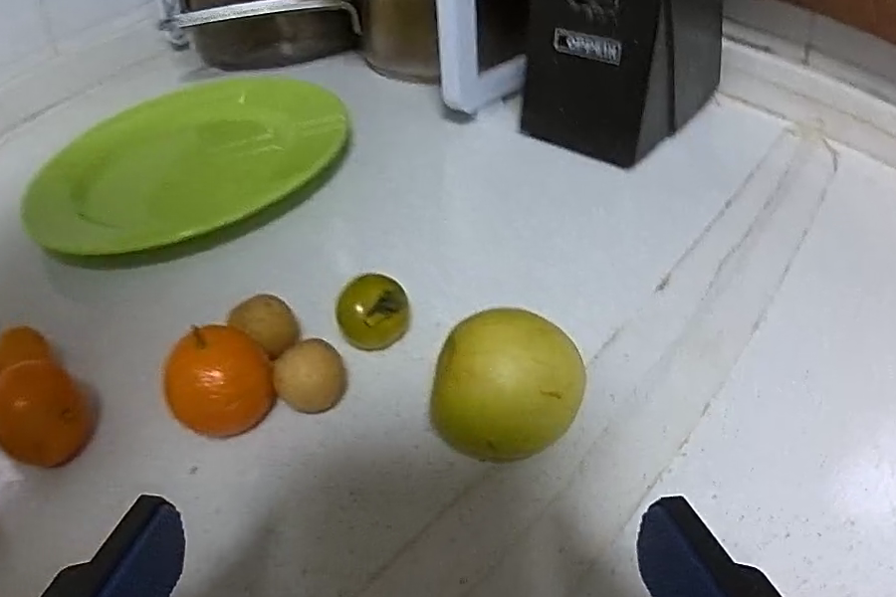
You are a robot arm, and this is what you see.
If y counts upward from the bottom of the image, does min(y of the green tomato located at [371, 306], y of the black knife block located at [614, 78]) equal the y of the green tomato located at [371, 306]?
yes

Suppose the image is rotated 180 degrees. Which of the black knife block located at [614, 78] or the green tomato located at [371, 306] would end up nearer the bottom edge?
the black knife block

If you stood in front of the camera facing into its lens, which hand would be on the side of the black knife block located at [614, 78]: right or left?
left

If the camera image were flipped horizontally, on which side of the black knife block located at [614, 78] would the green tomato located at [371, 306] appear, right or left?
right

